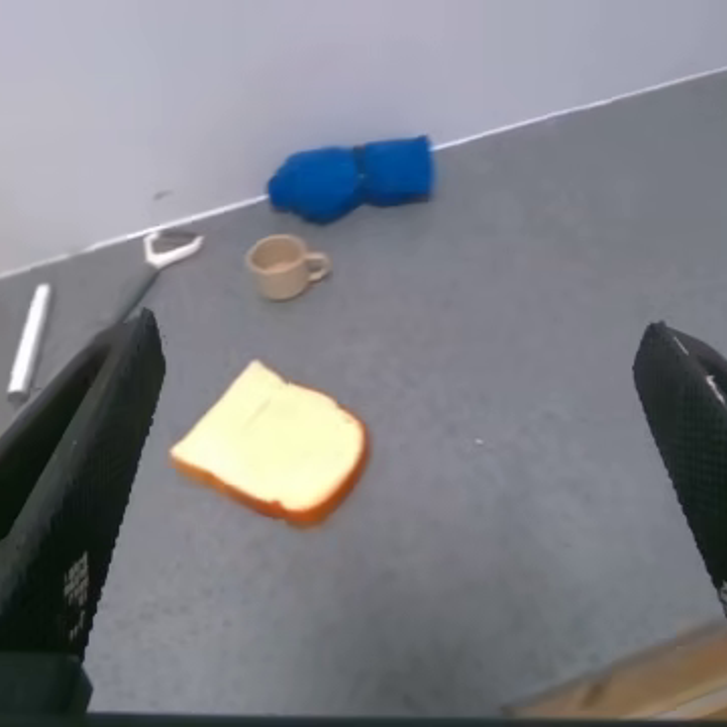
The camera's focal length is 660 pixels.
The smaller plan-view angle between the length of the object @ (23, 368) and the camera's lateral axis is 81°.
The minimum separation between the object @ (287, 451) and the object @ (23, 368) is 174 millimeters.
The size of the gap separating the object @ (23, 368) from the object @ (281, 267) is 206 millimeters.
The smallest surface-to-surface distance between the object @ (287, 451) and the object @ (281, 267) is 94 millimeters.
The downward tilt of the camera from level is 49°.
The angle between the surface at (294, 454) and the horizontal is 0°.
